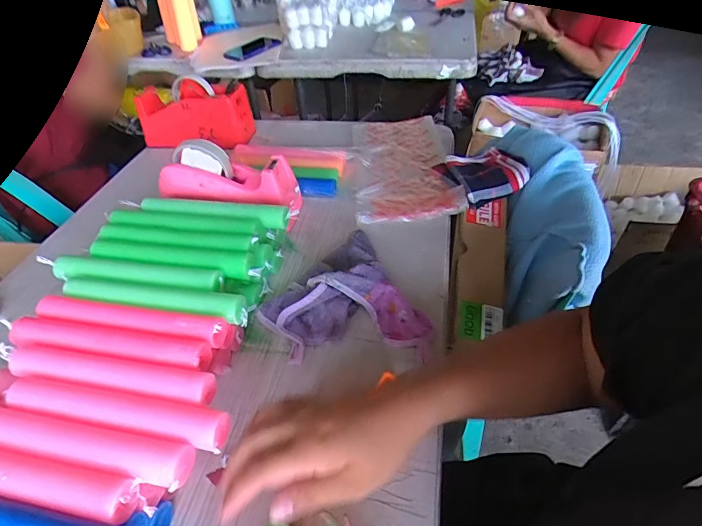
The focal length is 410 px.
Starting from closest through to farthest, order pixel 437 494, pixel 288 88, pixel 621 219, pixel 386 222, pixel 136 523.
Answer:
pixel 136 523
pixel 437 494
pixel 386 222
pixel 621 219
pixel 288 88

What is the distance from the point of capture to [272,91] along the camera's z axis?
187.0 centimetres

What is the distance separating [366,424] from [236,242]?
261mm

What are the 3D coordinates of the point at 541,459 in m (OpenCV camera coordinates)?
(0.229, 0.237, 0.496)

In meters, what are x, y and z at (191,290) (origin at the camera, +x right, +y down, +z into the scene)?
(-0.162, 0.027, 0.417)

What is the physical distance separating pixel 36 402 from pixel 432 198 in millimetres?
498

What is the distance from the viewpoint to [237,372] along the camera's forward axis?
42.6 cm

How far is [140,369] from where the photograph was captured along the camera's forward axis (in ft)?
1.15

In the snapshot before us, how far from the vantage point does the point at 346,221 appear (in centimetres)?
58.0

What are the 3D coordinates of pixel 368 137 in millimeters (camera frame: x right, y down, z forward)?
(32, -225, 741)

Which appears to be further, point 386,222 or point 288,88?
point 288,88

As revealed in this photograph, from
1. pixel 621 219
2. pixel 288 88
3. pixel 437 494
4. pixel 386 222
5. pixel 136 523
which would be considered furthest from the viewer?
pixel 288 88

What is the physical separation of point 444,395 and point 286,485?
12.6cm

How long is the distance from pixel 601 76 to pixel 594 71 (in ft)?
0.10

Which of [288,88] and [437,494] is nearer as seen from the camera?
[437,494]

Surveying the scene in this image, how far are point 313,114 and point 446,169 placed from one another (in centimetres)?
160.3

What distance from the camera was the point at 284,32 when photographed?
1120 millimetres

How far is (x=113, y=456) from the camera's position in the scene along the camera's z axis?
302 mm

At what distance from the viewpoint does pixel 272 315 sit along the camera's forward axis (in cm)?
46.6

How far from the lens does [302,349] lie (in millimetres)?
434

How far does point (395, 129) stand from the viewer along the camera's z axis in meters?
0.76

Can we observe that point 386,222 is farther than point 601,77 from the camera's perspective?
No

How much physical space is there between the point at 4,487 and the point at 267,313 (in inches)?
9.92
